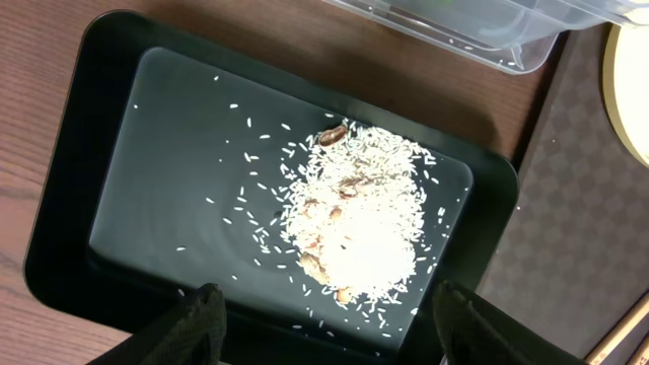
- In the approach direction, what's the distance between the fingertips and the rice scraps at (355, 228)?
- 12.5 centimeters
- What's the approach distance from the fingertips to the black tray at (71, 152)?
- 11.4 centimeters
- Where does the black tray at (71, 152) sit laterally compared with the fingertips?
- 15.4 centimeters to the left
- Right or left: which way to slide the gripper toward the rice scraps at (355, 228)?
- right
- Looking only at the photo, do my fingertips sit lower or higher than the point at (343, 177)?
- lower
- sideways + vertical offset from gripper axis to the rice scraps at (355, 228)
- 2.1 centimeters to the right and 5.9 centimeters down
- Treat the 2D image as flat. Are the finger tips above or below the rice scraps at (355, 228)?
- below
